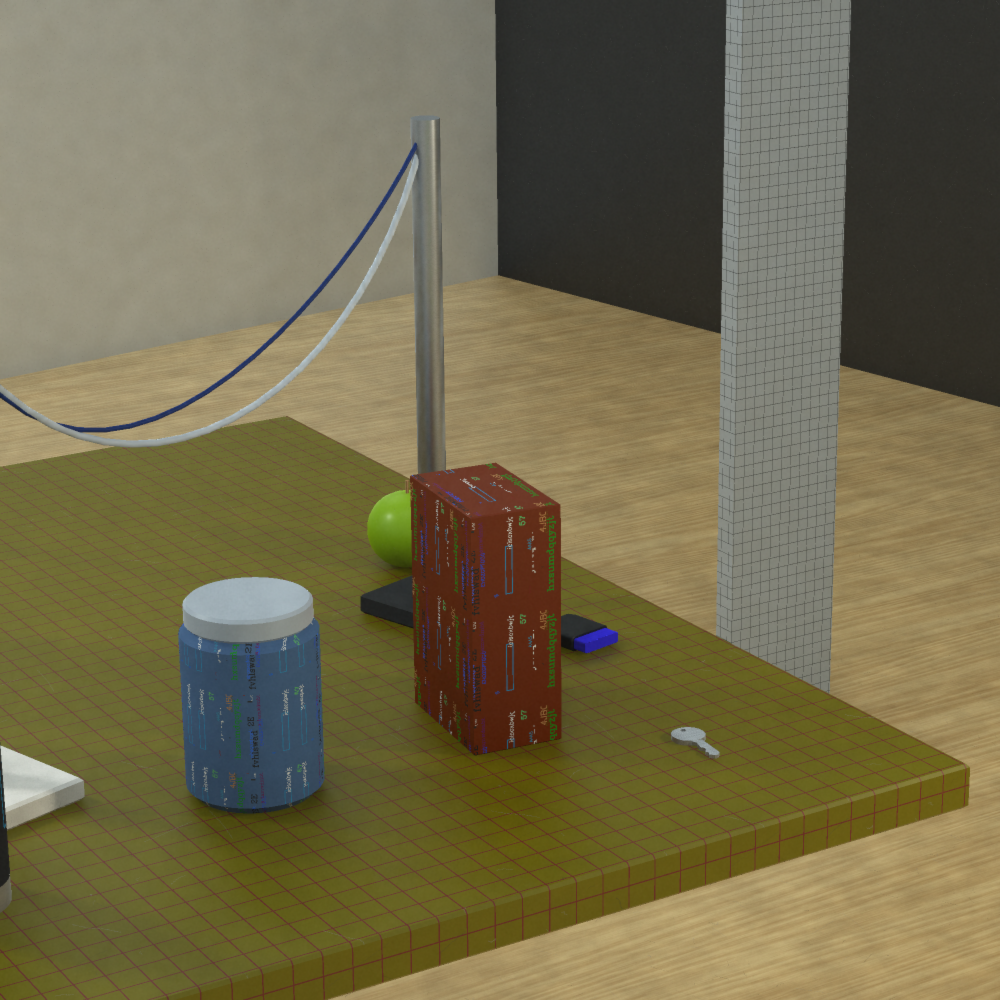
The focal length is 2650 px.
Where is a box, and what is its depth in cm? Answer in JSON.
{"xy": [487, 606], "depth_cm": 164.4}
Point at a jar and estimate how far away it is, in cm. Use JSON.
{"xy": [251, 695], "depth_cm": 156.4}
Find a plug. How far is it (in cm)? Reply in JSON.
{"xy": [585, 634], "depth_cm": 184.4}
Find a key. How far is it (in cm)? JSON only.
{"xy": [694, 739], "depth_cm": 168.4}
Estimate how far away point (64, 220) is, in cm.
496.2
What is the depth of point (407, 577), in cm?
194.3
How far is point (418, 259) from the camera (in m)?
1.825
